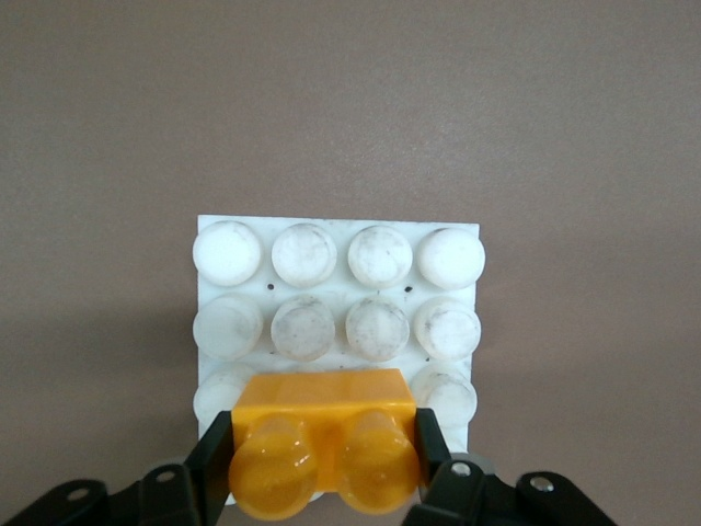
Measured from the fingertips, the yellow block at (324, 443) is 1.8 cm away.
